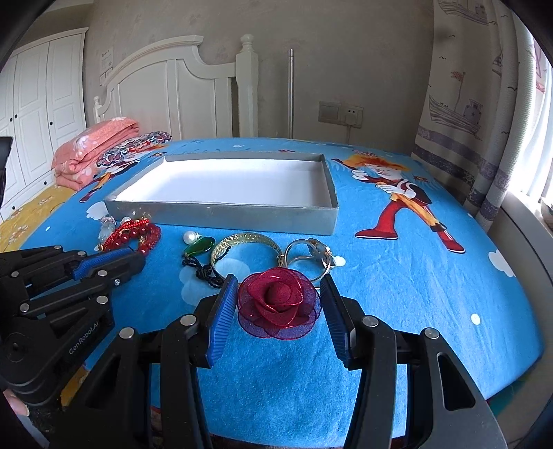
- the red fabric rose span across: 0.044 m.
- the blue cartoon cloth at pixel (421, 265) z distance from camera: 0.175 m.
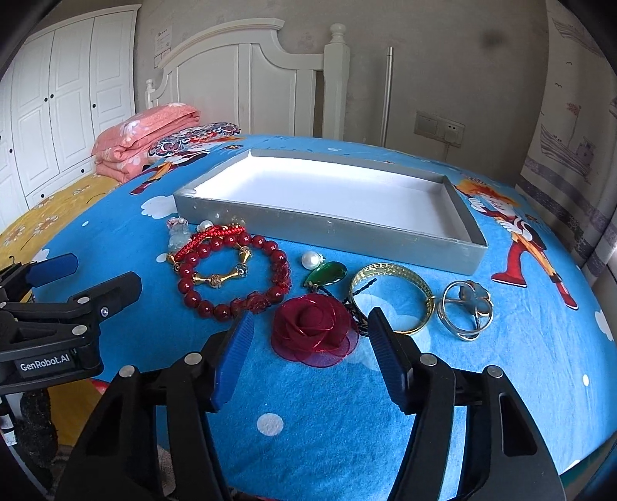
- the blue cartoon cloth at pixel (299, 432) z distance from camera: 0.091 m.
